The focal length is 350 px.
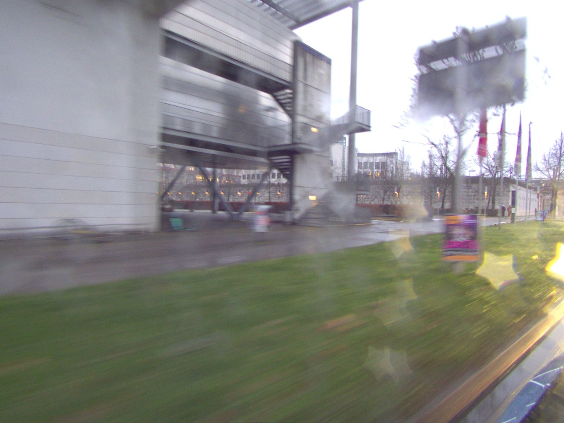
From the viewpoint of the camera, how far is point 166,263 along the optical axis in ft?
25.0

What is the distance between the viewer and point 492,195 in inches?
1982

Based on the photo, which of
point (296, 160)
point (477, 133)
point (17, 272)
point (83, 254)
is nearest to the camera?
point (17, 272)

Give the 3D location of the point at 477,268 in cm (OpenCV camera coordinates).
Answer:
(396, 111, 738)

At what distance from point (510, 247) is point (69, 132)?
14.6 metres

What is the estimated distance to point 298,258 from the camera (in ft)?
25.9

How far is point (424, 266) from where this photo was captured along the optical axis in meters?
7.38

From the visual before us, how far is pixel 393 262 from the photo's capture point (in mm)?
7719

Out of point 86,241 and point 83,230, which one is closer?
point 86,241

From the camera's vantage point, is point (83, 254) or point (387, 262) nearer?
point (387, 262)

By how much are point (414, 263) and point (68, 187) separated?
1084 centimetres

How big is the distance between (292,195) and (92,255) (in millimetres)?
13764

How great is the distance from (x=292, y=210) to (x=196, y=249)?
11.4 m

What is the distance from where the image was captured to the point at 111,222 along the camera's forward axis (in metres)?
12.6

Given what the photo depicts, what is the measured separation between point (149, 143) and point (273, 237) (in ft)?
19.8

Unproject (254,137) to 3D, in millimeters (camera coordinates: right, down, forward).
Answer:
(-1683, -4352, 21267)

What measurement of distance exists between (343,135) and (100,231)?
1437 cm

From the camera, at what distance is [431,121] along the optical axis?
15.6m

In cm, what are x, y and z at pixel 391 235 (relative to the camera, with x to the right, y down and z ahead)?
(480, 101, 1578)

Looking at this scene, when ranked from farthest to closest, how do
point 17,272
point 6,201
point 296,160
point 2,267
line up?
point 296,160 → point 6,201 → point 2,267 → point 17,272

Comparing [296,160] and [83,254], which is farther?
[296,160]

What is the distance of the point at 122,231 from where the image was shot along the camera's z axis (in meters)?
12.4

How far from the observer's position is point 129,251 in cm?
908
